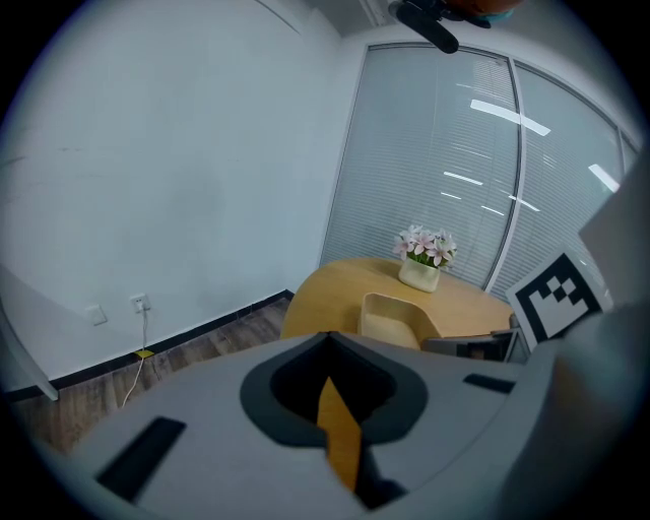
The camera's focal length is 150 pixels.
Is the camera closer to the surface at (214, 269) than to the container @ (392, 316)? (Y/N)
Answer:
N
